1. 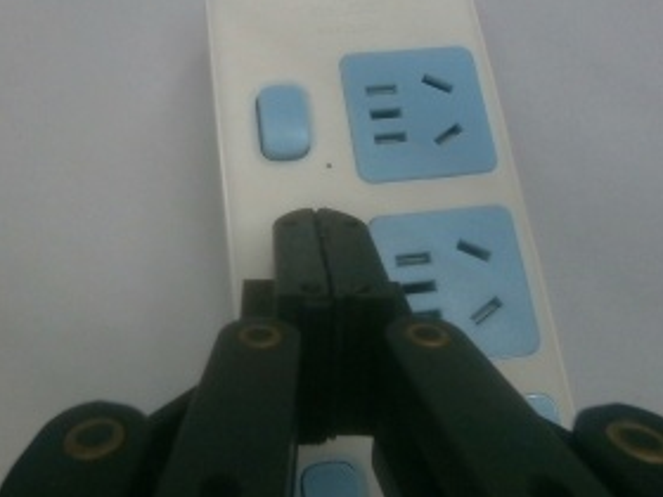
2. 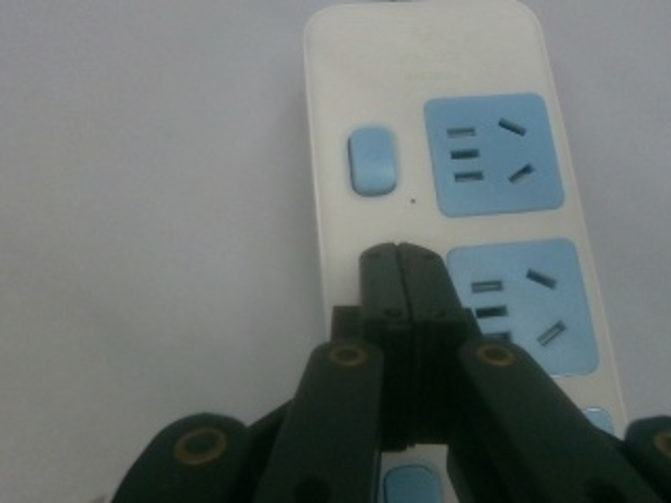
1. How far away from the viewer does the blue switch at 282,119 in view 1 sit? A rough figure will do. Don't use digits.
one hundred twenty-two millimetres
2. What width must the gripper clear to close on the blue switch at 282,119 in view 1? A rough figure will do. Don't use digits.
twelve millimetres
